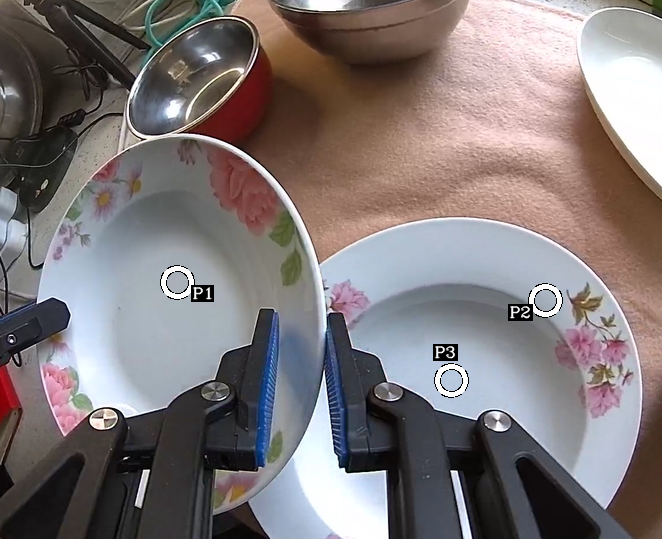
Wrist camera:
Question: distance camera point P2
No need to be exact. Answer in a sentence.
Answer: The depth is 143 mm.

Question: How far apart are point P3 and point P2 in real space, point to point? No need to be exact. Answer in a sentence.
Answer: I get 57 mm.

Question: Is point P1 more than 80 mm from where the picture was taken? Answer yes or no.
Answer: Yes.

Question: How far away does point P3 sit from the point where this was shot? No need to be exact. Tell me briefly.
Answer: Maybe 162 mm.

